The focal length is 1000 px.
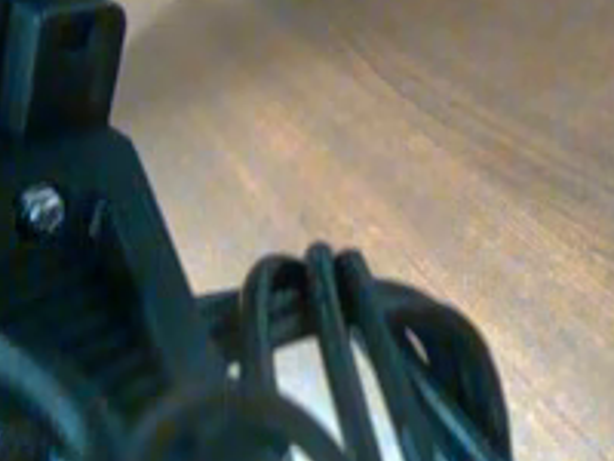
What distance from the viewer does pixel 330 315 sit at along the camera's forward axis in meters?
0.190

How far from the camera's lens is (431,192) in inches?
20.94

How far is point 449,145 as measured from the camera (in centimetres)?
54.6

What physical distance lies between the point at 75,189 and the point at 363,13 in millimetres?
554

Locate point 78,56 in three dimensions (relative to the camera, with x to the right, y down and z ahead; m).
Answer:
(-0.039, -0.030, 0.176)

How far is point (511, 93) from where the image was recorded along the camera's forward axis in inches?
21.02

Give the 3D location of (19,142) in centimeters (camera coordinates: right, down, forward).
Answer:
(-4.8, -1.5, 17.7)

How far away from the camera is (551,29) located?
1.787 ft

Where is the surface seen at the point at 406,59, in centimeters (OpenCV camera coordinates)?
(6.5, -10.9, 62.8)

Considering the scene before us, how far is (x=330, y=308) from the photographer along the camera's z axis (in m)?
0.190

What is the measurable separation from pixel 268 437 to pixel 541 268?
31.0 cm

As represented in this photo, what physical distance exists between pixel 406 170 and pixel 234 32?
12.64 inches

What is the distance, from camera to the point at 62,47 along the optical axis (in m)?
0.174

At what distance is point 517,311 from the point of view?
441 millimetres

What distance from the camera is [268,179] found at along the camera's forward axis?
64.7cm
